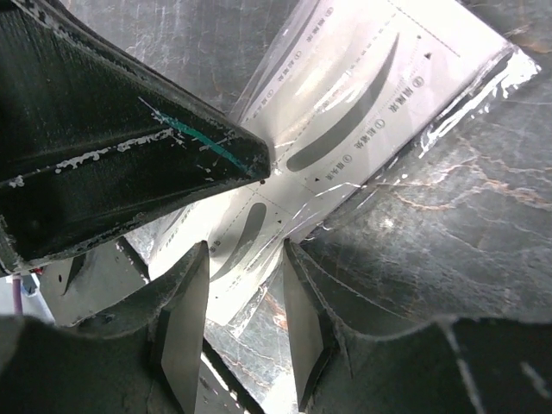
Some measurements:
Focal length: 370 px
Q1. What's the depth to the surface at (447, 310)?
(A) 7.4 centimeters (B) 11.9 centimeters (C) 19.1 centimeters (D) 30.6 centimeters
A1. (B) 11.9 centimeters

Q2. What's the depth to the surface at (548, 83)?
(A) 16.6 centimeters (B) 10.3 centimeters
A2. (B) 10.3 centimeters

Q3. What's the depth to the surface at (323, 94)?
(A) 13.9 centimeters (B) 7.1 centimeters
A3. (A) 13.9 centimeters

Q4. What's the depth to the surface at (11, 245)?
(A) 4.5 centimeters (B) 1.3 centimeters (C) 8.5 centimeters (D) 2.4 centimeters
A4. (C) 8.5 centimeters

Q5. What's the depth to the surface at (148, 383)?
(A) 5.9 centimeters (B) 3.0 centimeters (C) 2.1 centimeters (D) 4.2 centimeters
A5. (A) 5.9 centimeters

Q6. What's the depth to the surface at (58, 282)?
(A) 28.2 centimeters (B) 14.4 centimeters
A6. (A) 28.2 centimeters

